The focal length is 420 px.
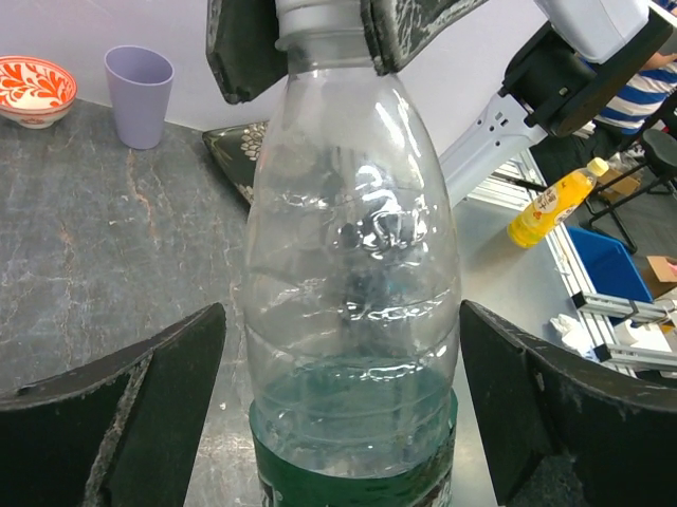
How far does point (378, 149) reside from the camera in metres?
0.10

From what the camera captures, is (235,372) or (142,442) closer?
(142,442)

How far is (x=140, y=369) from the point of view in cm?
8.7

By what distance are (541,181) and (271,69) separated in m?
1.11

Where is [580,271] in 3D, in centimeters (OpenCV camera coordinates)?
(51.7, 3.8, 90.3)

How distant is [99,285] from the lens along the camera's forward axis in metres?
0.50

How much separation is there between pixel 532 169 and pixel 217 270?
0.88 meters

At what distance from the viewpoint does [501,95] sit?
44.3cm

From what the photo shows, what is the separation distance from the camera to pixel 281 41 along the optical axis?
0.10 meters

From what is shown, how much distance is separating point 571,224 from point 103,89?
8.322 ft

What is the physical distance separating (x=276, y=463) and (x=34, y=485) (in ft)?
0.20

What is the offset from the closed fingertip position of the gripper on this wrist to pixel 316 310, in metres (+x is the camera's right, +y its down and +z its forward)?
(-0.005, -0.005, -0.050)

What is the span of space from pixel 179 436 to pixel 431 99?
2.505 ft

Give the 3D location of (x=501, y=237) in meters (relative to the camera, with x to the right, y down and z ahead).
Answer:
(0.328, -0.037, 0.863)

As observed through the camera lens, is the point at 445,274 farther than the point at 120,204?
No

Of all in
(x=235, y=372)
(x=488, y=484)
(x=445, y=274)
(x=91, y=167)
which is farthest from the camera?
(x=91, y=167)

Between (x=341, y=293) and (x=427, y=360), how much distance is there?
31mm

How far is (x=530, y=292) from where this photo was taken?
31.32 inches

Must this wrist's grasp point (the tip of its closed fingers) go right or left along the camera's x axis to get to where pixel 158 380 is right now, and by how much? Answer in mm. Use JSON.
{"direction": "left", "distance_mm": 41}

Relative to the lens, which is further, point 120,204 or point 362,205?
point 120,204

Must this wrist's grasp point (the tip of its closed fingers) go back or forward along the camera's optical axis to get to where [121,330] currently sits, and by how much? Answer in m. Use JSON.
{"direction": "forward", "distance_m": 0.329}

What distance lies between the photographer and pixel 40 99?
0.60 m

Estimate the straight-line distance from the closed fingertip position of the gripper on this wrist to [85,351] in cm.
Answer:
42.4

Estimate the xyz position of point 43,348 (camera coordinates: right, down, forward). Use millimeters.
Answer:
(-322, 100, 438)

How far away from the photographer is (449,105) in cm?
77.3

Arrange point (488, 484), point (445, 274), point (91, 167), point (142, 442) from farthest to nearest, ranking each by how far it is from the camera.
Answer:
1. point (91, 167)
2. point (488, 484)
3. point (445, 274)
4. point (142, 442)

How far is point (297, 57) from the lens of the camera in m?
0.10
